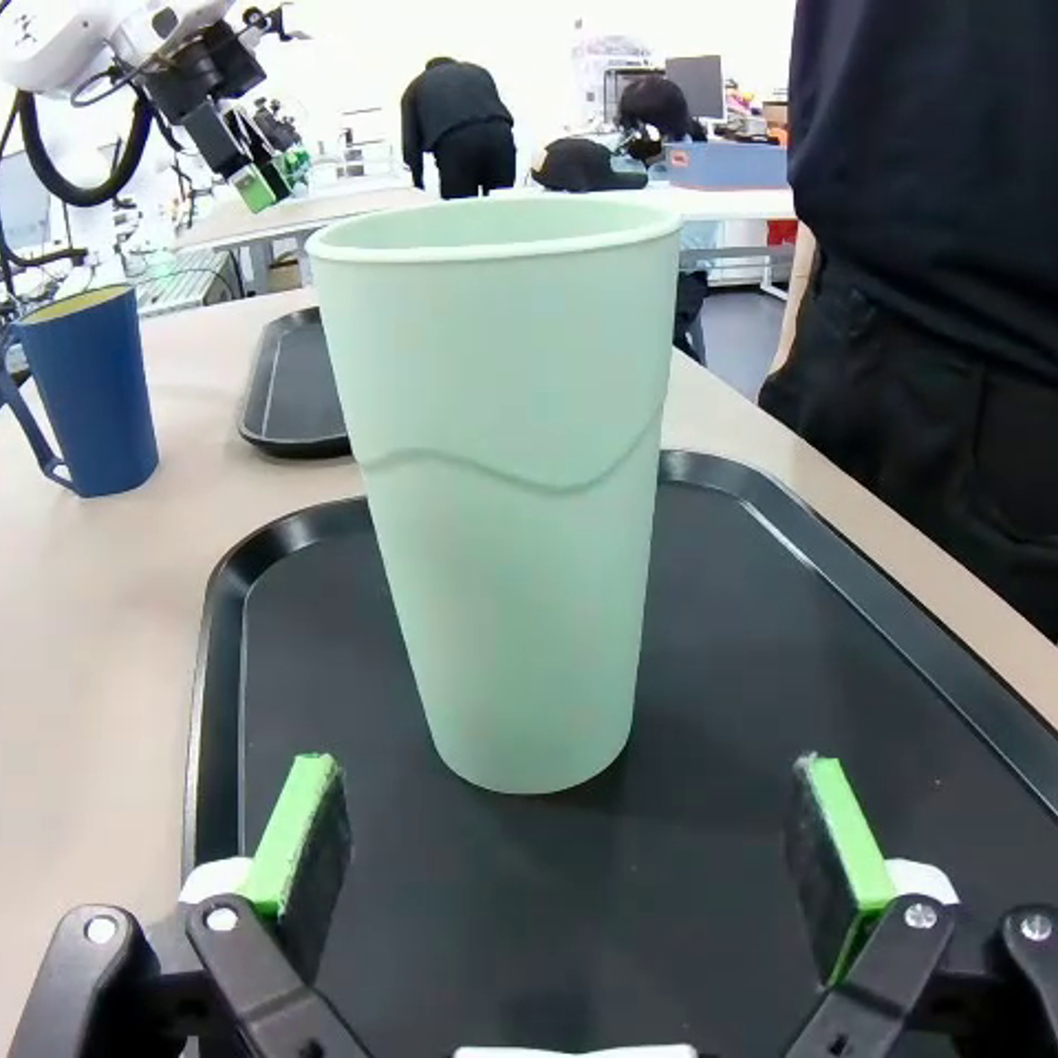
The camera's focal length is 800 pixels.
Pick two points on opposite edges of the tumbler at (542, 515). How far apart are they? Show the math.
Actual span ~ 17.7 cm
Edge pixels: (486, 199), (589, 778)
Apparent span = sqrt((589 - 486)**2 + (778 - 199)**2) = 588 px
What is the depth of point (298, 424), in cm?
50.5
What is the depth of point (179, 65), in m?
0.507
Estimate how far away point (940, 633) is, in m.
0.274
